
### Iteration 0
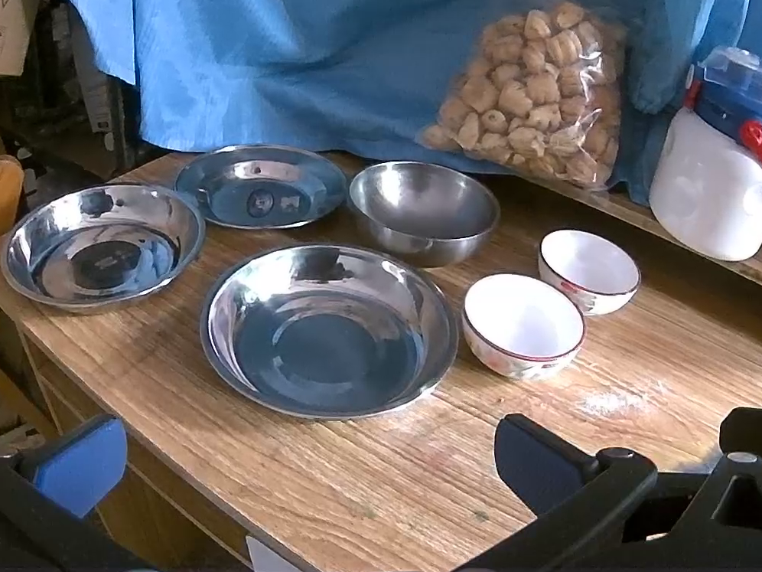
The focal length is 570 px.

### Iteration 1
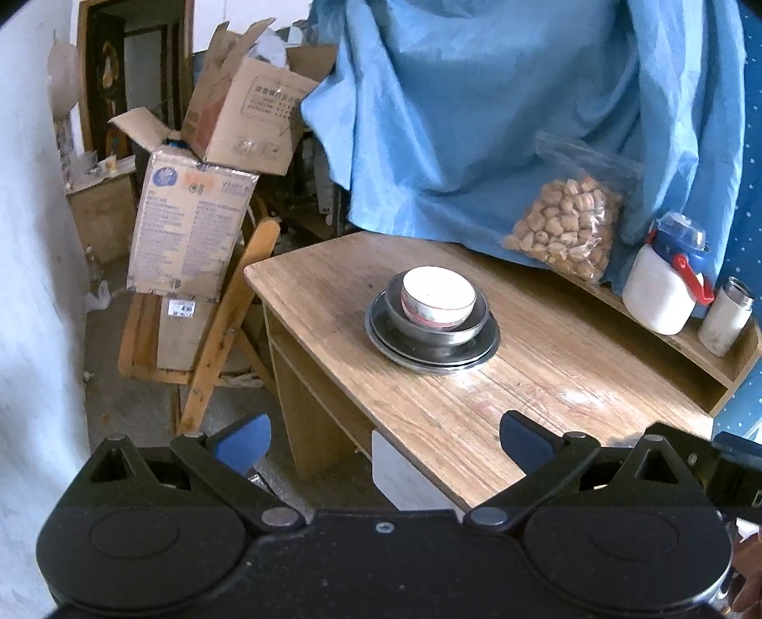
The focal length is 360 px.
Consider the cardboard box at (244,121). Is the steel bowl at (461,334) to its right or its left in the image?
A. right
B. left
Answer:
A
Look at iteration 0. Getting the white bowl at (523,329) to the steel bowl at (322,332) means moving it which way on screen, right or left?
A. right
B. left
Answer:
B
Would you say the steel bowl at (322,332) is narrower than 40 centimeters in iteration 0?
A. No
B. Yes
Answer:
B
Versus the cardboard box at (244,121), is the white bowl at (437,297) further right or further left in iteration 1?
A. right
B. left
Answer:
A
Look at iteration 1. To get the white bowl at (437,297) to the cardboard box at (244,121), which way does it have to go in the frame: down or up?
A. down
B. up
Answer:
B
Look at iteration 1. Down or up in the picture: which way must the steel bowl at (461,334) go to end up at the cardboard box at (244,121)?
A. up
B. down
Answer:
A
